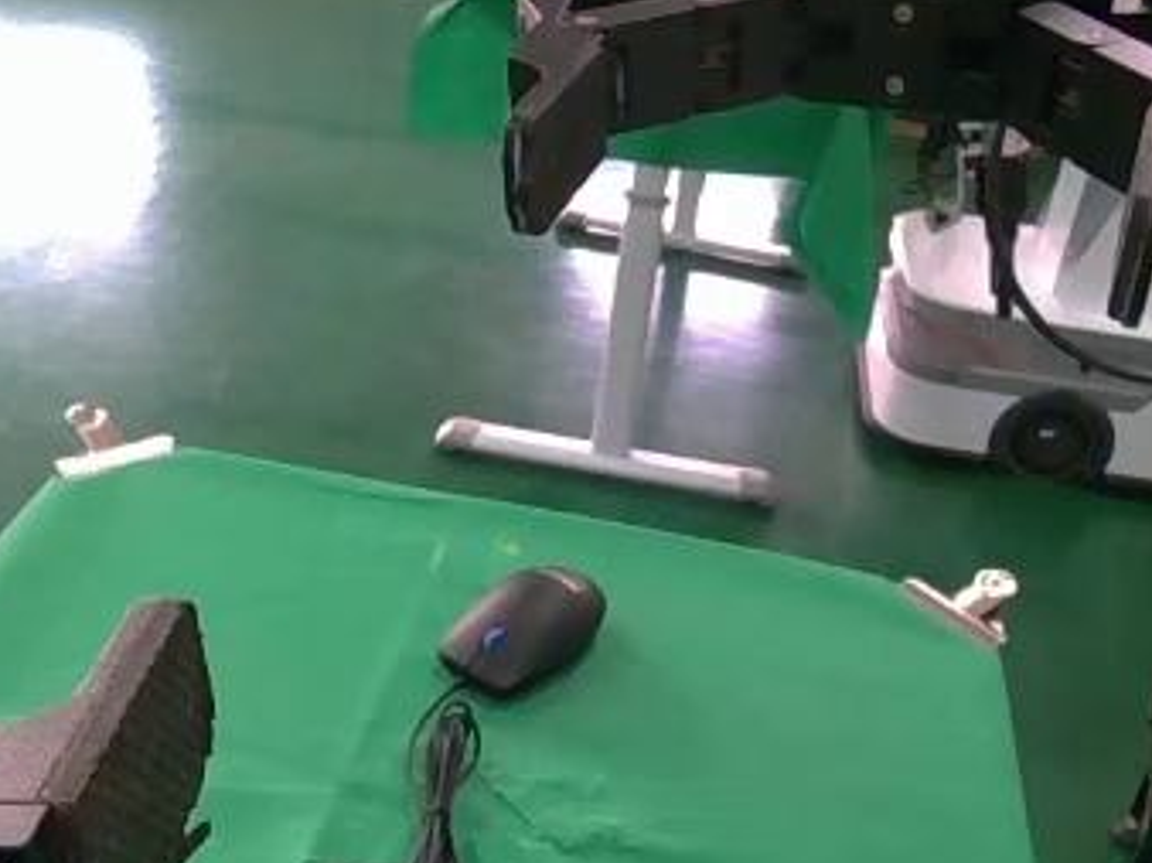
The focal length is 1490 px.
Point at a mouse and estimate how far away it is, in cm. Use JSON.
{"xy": [523, 632], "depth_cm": 76.6}
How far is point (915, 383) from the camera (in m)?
2.215
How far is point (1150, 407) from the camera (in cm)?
219.8
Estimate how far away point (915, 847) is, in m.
0.702
